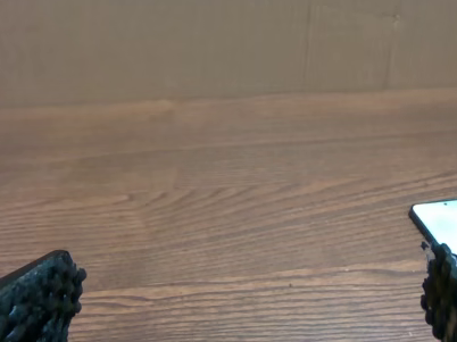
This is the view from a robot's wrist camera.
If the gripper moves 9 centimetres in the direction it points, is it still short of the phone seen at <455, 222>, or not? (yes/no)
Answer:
Yes.
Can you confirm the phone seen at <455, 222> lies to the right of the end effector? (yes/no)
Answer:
Yes.
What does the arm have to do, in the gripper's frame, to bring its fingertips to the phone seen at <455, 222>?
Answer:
Right 18.7 centimetres, down 14.9 centimetres, forward 20.4 centimetres.
